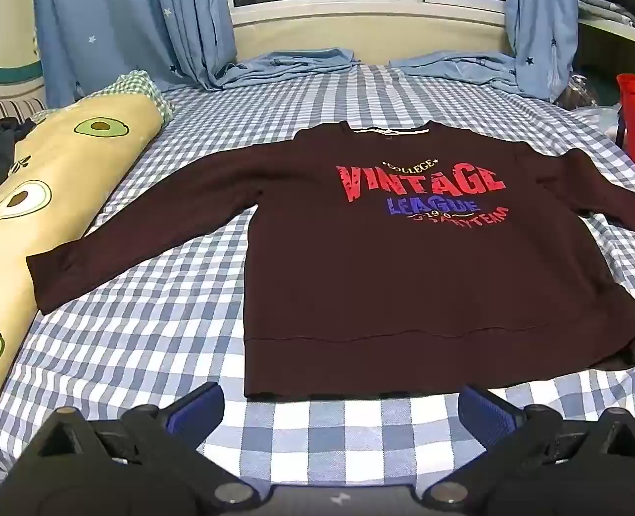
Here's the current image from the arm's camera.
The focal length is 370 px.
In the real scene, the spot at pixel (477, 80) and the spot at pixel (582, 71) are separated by 18.0 inches, point to point.
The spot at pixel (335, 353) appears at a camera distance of 13.5 inches.
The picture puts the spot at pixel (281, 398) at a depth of 12.7 inches.
